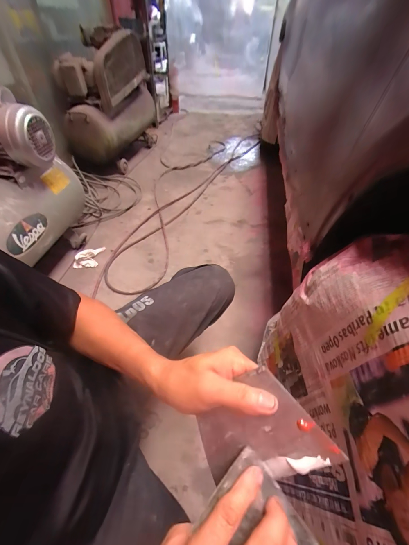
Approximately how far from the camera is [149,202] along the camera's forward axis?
159.3 cm

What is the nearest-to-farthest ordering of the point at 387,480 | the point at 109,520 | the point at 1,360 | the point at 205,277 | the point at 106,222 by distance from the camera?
the point at 1,360 → the point at 387,480 → the point at 109,520 → the point at 205,277 → the point at 106,222

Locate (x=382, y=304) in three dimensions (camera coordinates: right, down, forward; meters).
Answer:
(0.206, 0.041, 0.284)

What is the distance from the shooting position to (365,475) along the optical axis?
0.259 metres

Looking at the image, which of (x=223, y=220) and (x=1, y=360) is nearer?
(x=1, y=360)

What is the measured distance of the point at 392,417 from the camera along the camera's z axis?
0.240 meters

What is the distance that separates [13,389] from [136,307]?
0.994 ft

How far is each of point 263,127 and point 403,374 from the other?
2.371 metres

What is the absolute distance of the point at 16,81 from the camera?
1343mm

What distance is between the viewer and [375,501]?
0.241 metres

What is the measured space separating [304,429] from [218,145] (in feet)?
7.768

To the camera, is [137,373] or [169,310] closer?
[137,373]

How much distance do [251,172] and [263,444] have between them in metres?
1.887

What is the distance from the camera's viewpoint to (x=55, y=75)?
152.6 centimetres

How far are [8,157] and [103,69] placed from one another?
952 millimetres

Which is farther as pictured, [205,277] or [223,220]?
[223,220]

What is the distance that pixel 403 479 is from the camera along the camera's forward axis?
0.712ft

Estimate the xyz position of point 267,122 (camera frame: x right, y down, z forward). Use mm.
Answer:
(500, -1190, 2103)

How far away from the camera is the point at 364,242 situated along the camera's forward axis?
409 mm

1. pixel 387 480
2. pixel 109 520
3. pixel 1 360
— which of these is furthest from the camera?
pixel 109 520

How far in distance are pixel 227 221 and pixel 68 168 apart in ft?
2.842

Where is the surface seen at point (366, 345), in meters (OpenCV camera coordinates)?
(0.195, 0.092, 0.290)

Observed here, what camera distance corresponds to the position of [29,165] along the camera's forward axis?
916mm
